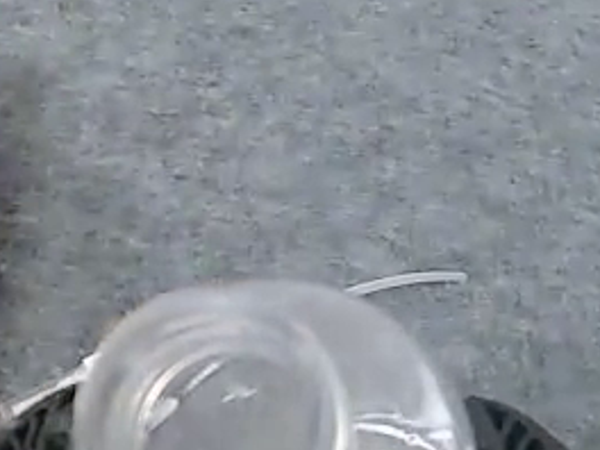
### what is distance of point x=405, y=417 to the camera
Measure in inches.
4.5 inches

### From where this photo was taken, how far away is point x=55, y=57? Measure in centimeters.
34.8 centimeters

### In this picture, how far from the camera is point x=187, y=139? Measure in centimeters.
33.2 centimeters

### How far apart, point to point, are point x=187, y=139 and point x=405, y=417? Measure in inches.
9.0 inches

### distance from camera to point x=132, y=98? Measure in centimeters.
34.0 centimeters

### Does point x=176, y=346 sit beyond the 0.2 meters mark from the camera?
no

